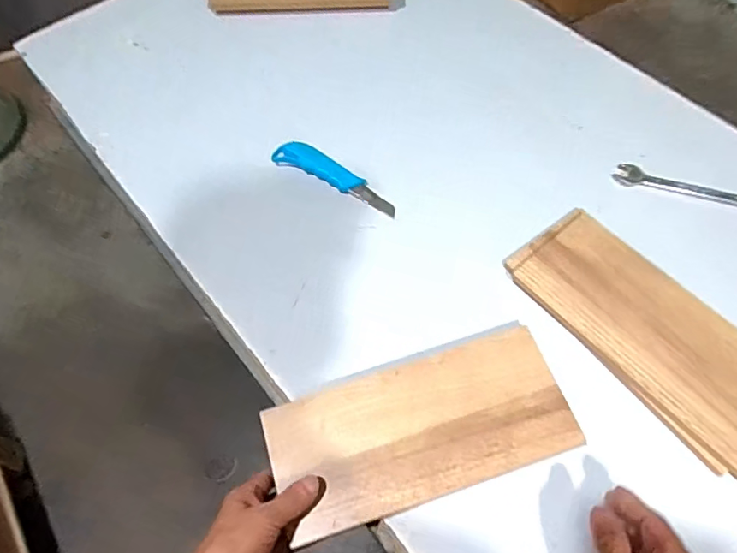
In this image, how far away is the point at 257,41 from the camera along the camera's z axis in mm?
882

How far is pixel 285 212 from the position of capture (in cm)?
67.1

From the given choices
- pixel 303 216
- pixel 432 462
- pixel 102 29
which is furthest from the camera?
pixel 102 29

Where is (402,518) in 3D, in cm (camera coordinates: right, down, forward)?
(3.3, 23.7, 50.4)

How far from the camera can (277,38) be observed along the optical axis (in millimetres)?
885

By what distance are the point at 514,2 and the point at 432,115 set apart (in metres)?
0.25

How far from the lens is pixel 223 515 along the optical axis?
441mm

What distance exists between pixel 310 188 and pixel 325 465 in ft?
1.16

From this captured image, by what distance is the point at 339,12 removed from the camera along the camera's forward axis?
0.89 m

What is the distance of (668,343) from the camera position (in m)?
0.55

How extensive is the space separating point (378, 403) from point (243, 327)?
18.8 centimetres

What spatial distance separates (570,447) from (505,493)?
78 mm

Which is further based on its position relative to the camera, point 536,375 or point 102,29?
point 102,29

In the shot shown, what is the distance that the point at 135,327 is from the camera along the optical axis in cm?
172.9

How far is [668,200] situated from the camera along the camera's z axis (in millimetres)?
671

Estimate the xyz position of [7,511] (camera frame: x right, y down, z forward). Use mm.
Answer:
(-847, 551, 1208)

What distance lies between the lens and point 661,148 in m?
0.70

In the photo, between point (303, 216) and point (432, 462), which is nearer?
point (432, 462)

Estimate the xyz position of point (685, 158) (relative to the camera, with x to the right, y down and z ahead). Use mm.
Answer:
(425, -158, 692)

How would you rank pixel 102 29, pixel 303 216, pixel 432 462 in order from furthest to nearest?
pixel 102 29 → pixel 303 216 → pixel 432 462

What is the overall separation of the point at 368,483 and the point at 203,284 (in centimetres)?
31.1

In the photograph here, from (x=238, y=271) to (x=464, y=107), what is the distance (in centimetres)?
43.5

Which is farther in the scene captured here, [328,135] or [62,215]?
[62,215]
